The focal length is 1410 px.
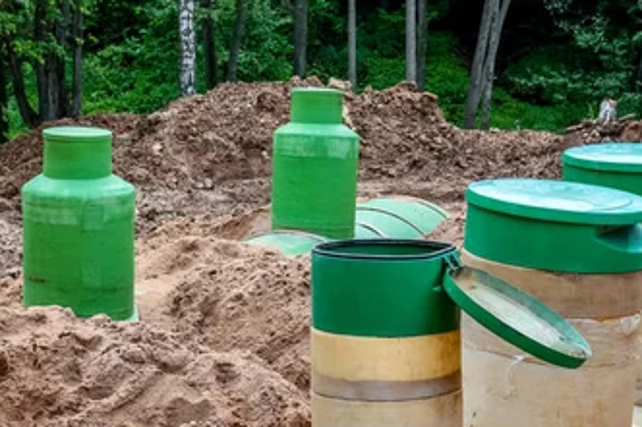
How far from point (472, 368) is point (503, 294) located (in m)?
0.90

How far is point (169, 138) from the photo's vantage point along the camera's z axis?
21.2m

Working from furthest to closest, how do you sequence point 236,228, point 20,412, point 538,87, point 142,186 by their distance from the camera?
point 538,87, point 142,186, point 236,228, point 20,412

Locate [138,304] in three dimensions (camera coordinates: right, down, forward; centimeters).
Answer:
(-159, 79, 1232)

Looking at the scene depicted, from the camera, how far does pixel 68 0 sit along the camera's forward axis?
83.6ft

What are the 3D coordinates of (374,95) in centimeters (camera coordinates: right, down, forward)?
(87, -192, 2300)

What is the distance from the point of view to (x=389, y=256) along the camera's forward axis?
19.7 feet

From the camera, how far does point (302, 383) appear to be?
396 inches

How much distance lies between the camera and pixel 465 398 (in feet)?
22.3

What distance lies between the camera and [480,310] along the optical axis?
224 inches

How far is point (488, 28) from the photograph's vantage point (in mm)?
29320

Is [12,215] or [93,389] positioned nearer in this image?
[93,389]

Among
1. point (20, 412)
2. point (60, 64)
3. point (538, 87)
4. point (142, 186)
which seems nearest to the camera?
point (20, 412)

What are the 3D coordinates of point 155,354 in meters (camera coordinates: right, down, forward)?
(-1.08, 0.92, 9.25)

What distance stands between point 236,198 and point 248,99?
2.79 meters

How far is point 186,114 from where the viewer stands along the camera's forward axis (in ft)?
71.3

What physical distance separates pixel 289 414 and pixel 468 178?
1297 centimetres

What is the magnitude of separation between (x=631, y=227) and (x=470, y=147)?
52.3 ft

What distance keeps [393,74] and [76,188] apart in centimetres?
2711

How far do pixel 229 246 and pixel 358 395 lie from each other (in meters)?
7.71

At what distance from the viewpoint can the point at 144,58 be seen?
35.6 meters

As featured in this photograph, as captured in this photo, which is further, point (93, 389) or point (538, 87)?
point (538, 87)

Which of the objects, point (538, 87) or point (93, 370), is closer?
point (93, 370)
